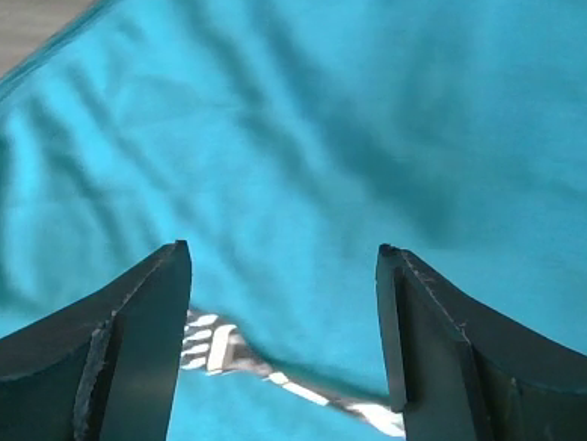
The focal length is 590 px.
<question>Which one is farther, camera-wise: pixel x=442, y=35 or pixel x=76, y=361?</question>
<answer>pixel x=442, y=35</answer>
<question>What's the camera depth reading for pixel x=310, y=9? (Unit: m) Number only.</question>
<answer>0.236</answer>
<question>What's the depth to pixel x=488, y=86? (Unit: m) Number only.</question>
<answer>0.216</answer>
